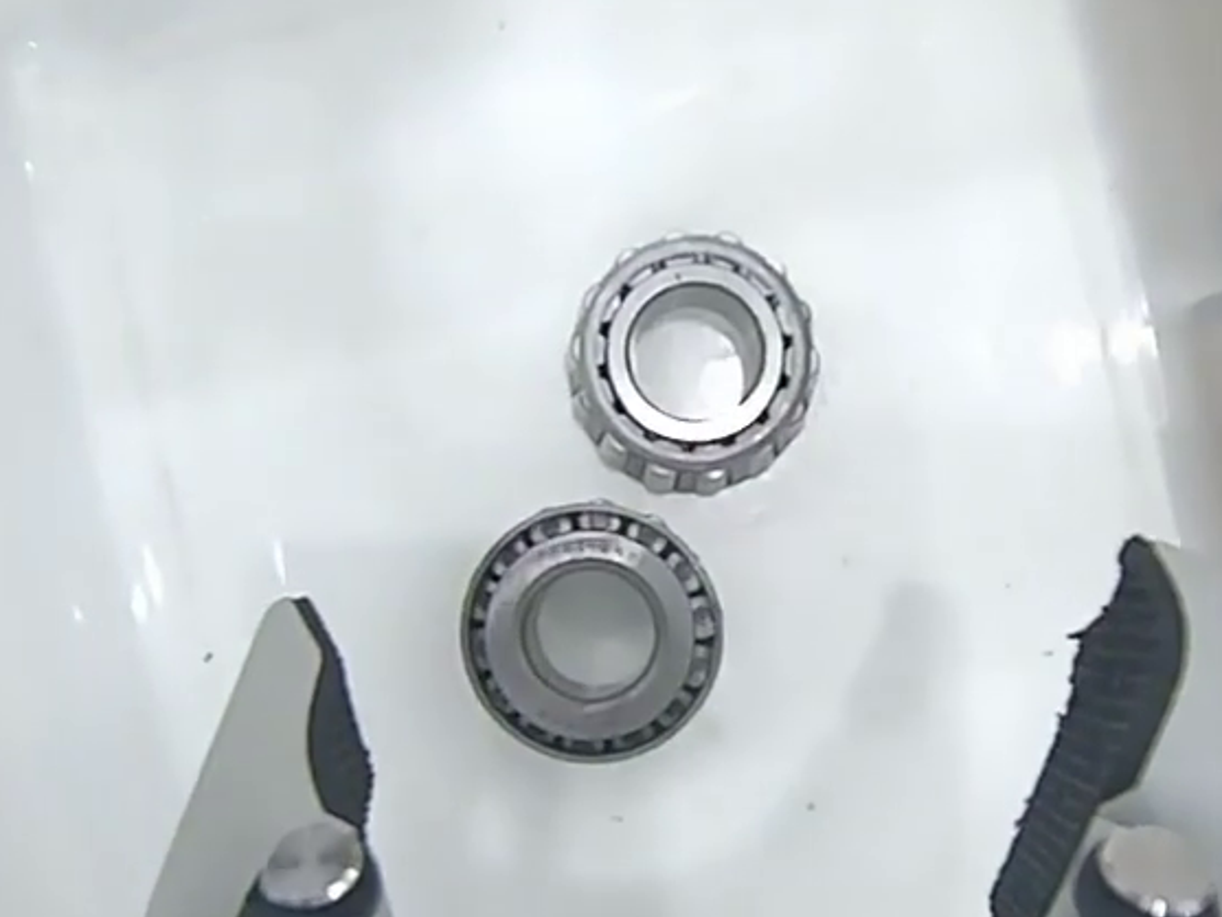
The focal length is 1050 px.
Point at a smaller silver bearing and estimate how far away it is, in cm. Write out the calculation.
Location: (689, 354)
Opposite edges: (692, 235), (692, 492)
Apparent span = 492 - 235 = 257 px
Actual span ~ 3.7 cm
Depth = focal length * actual span / apparent span = 1050 * 3.7 / 257 = 15.1 cm
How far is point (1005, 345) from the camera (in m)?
0.166
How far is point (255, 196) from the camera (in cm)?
16.4
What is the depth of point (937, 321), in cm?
16.6
